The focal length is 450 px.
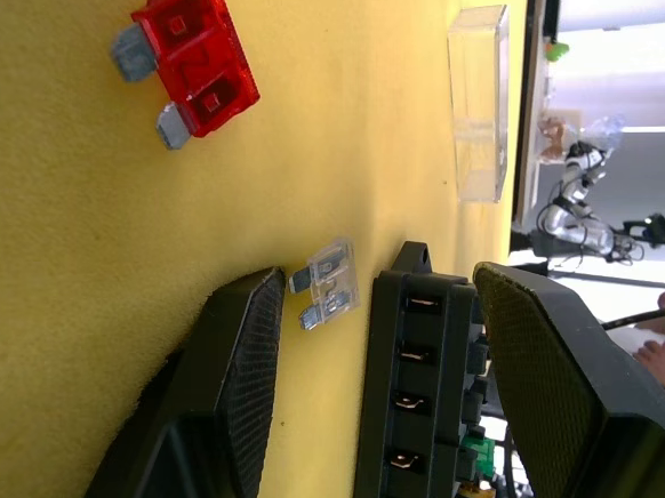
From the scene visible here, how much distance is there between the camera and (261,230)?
87 millimetres

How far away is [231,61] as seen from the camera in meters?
0.07

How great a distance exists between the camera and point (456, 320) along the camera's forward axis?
0.14 m

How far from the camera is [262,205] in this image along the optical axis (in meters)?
0.09

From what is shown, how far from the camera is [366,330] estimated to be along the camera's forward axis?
0.14 m

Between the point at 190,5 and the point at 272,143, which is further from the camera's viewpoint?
the point at 272,143

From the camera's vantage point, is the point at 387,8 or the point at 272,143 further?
the point at 387,8

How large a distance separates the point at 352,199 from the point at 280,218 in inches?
1.35

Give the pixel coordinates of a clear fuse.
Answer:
[325,282]

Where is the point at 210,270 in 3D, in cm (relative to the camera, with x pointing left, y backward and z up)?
(2.0, -7.5, -0.4)

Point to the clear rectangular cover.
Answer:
(479, 101)

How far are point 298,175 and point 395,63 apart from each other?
2.79 inches

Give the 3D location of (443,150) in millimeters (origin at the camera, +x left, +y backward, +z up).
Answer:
(-53, -215, 48)

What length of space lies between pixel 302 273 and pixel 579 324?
57mm

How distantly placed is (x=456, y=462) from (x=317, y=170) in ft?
0.33

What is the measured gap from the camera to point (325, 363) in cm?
11.8

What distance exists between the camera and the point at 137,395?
6.4 centimetres

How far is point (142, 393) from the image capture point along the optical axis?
64 mm

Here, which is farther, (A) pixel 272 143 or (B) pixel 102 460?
(A) pixel 272 143
